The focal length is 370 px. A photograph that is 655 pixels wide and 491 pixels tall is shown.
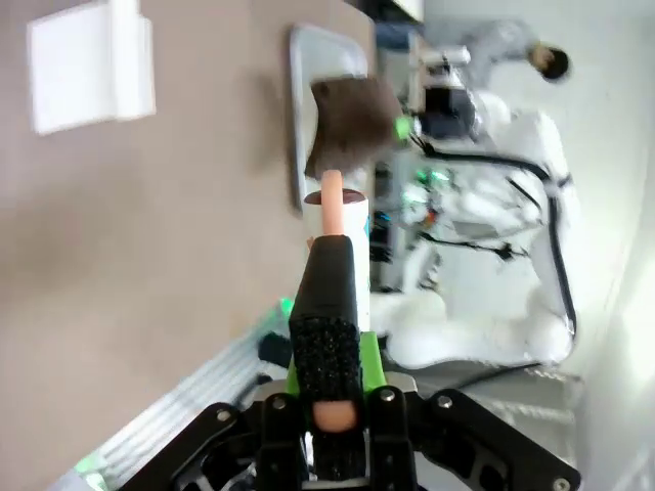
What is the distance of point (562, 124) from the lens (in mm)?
2864

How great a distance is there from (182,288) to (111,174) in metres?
0.185

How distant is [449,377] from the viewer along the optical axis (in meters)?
3.816

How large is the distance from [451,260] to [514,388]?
1.608 m

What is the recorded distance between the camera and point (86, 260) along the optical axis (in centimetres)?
32.1

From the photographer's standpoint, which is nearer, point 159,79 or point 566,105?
point 159,79

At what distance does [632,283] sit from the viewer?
2625 millimetres

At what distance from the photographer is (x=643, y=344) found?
2.192 meters

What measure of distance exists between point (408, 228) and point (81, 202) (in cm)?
210.4

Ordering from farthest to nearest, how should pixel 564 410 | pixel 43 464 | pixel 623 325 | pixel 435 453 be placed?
pixel 564 410 > pixel 623 325 > pixel 43 464 > pixel 435 453

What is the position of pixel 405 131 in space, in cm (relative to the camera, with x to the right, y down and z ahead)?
(9.4, -17.7, 46.3)

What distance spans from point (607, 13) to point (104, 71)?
4.031 metres

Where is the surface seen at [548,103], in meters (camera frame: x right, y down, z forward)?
(2.022, -1.525, 2.869)

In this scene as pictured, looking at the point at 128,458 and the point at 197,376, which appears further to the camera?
the point at 197,376

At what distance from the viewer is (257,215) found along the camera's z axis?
0.583m

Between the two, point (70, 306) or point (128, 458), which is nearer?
point (70, 306)

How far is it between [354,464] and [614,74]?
3926 mm

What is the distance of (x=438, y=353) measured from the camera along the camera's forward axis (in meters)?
0.872

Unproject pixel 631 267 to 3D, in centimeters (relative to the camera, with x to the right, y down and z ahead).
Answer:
(281.3, 2.7, 270.1)

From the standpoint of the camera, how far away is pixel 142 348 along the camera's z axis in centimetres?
41.0

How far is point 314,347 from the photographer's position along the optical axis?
103 mm

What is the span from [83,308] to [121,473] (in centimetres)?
42.0

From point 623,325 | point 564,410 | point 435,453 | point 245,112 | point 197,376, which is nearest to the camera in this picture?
point 435,453
